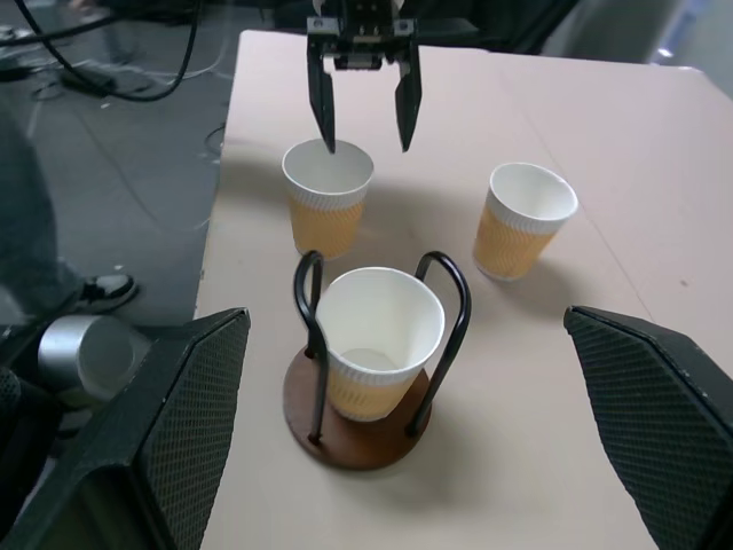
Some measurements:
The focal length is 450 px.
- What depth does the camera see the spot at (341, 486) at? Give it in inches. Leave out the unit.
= 11.1
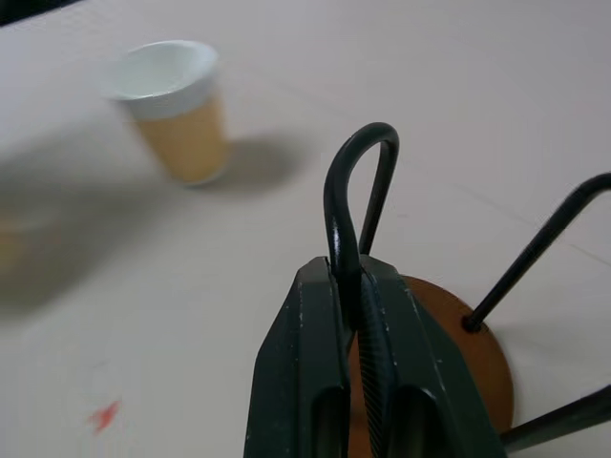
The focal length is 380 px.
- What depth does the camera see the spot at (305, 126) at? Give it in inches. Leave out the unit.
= 13.1
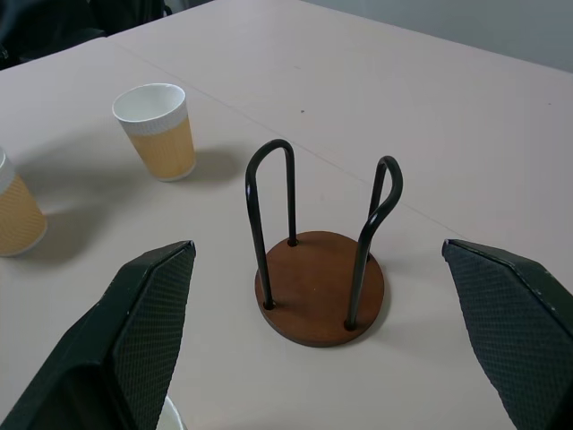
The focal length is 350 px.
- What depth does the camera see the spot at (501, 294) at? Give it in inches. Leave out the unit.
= 3.0
